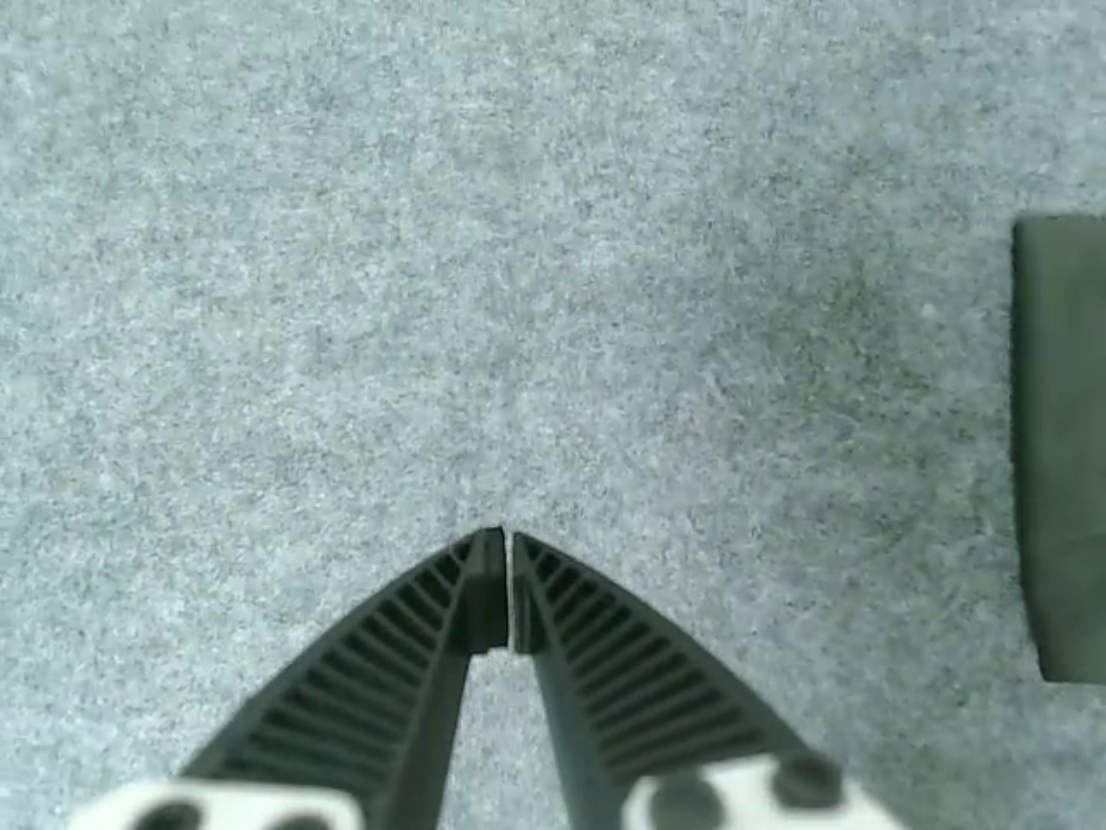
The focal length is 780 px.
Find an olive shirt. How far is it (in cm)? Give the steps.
Position in the image: (1061, 441)
Opposite edges: (1057, 215), (1057, 682)
Apparent span = 682 − 215 = 467 px
Physical span ≈ 16.5 cm
Distance from the camera = focal length × physical span / apparent span = 780 × 16.5 / 467 = 27.6 cm
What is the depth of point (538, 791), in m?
0.280
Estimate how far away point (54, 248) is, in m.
0.313
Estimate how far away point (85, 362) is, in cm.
30.8
